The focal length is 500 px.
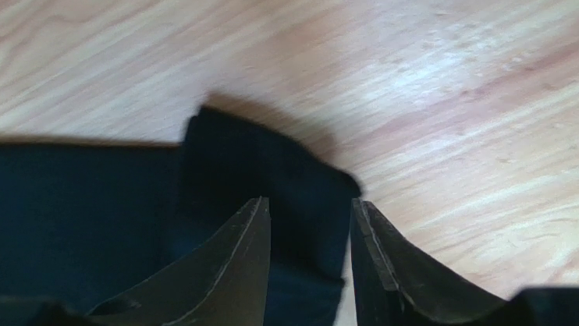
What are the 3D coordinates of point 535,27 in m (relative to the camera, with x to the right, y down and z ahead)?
(0.098, -0.054, 0.193)

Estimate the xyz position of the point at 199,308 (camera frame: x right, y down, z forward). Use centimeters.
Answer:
(-1.3, 2.1, 7.3)

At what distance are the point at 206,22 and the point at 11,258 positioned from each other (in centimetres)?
14.7

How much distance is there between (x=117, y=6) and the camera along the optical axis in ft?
0.64

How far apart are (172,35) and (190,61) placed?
1.2cm

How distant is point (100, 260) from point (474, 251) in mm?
177

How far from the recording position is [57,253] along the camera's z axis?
0.24 m

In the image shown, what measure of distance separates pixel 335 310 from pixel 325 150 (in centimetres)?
8.5

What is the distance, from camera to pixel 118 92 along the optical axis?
208 millimetres

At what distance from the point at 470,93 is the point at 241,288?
0.486ft

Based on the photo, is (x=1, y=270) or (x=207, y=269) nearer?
(x=207, y=269)

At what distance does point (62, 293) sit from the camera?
0.813 feet

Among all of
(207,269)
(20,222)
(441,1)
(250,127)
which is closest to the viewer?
(207,269)

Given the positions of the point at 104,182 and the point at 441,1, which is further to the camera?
the point at 104,182

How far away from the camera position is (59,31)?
0.20 meters

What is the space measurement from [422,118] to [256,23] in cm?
7.9

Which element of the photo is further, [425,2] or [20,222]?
[20,222]

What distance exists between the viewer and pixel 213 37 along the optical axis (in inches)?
7.82

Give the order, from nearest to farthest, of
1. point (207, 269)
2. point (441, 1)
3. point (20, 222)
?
point (207, 269) < point (441, 1) < point (20, 222)

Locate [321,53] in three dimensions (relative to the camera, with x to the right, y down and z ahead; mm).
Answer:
(13, -44, 200)

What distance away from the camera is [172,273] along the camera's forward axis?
0.301ft

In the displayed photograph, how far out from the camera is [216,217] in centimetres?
21.0

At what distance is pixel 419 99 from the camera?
0.21 m
